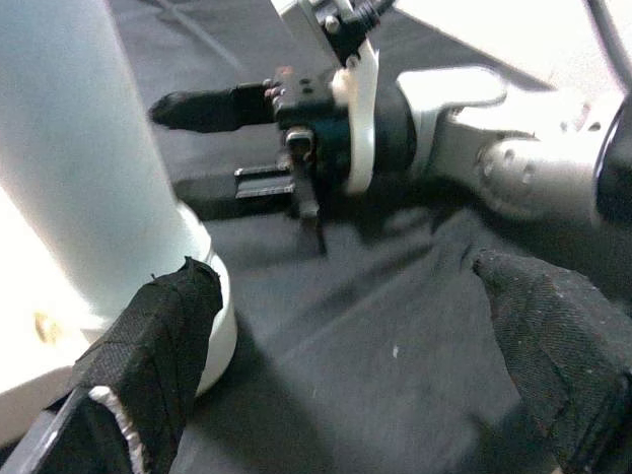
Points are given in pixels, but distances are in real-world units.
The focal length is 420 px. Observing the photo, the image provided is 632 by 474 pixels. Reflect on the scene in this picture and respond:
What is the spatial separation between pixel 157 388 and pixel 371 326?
15.3cm

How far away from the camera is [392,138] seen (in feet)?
0.74

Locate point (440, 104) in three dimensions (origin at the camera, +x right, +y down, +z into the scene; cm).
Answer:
(6.9, -7.3, 22.4)

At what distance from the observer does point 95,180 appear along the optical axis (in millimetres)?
102

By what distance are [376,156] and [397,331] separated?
9.6cm

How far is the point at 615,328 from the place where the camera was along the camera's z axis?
66 mm

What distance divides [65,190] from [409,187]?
0.21 metres

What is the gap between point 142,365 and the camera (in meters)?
0.07

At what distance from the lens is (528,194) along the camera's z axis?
0.21 metres

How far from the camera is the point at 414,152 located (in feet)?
0.77

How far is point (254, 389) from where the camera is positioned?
0.627 ft

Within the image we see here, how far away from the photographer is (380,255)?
0.779 feet

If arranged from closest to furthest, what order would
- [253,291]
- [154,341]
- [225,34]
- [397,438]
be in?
[154,341] → [397,438] → [253,291] → [225,34]

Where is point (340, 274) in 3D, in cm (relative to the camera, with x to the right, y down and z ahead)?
(1.4, 2.1, 22.9)

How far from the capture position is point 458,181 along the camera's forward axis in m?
0.26

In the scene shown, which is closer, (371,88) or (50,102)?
(50,102)

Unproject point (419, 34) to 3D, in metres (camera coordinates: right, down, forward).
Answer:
(0.110, -0.215, 0.430)

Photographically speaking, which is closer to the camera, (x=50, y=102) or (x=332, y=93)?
(x=50, y=102)

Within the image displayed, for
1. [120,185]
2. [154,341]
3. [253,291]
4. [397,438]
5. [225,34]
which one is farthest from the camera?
[225,34]

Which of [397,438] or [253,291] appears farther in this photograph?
[253,291]

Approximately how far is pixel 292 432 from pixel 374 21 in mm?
185

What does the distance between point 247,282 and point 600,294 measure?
17.6 centimetres

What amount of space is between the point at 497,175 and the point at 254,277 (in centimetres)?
14.3
